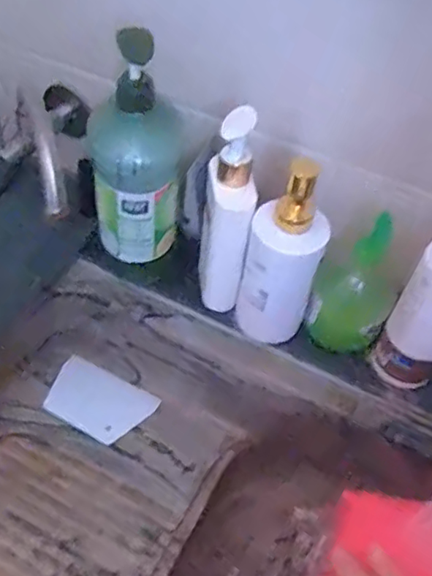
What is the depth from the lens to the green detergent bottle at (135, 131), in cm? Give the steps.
Opposite edges: (135, 26), (135, 264)
True size across the view ≈ 23.9 cm
Size in the image = 264 − 26 = 238 px
Focal length ≈ 590 px
Depth = focal length × true size ÷ size in the image = 590 × 23.9 ÷ 238 = 59.2 cm
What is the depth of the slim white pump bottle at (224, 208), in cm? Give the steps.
Opposite edges: (240, 105), (222, 312)
True size across the view ≈ 21.0 cm
Size in the image = √((240 − 222)² + (312 − 105)²) = 208 px
Depth = focal length × true size ÷ size in the image = 590 × 21.0 ÷ 208 = 59.6 cm
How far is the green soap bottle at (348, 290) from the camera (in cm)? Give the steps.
Opposite edges: (383, 211), (342, 352)
True size across the view ≈ 15.0 cm
Size in the image = √((383 − 342)² + (352 − 211)²) = 147 px
Depth = focal length × true size ÷ size in the image = 590 × 15.0 ÷ 147 = 60.2 cm
